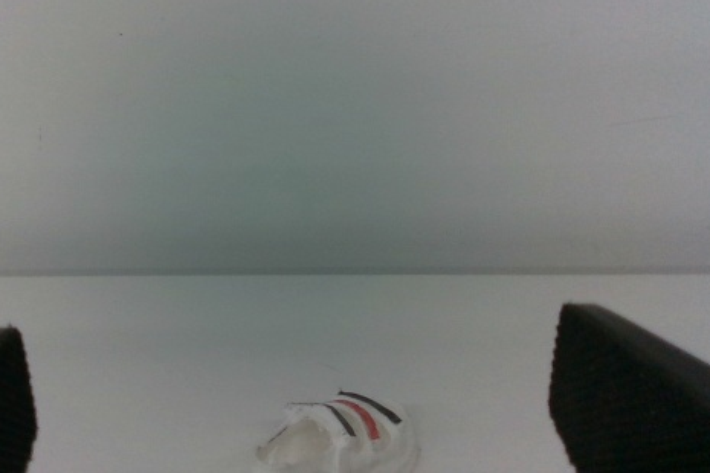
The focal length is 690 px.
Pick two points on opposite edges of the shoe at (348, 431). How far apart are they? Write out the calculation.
Real size ≈ 8.4 cm
Opposite edges: (277, 431), (414, 431)
Apparent size = 414 − 277 = 137 px
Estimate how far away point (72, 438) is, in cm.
41.7
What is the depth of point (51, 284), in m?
0.61
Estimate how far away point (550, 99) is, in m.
0.64
